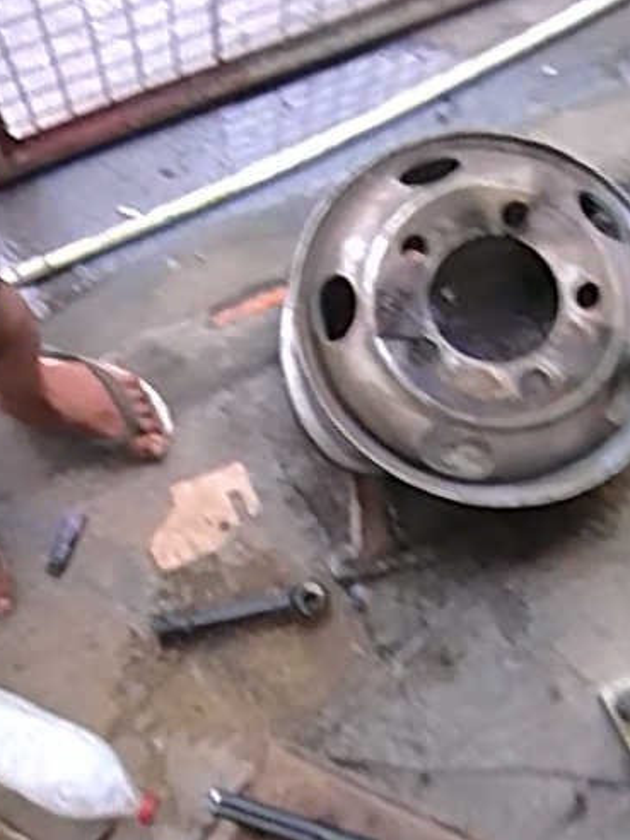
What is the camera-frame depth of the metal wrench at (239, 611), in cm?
122.4
